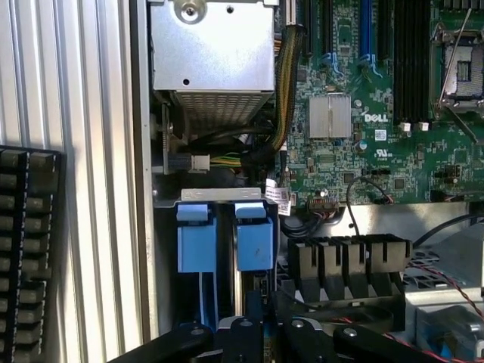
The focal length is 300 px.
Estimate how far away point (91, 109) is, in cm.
30.2
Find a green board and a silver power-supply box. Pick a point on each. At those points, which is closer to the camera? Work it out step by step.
Green board: pixel (412, 156), depth ≈ 31.8 cm
Silver power-supply box: pixel (214, 45), depth ≈ 14.9 cm
Depths: 14.9 < 31.8
Answer: silver power-supply box
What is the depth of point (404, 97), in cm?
30.8
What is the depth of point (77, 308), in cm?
31.4
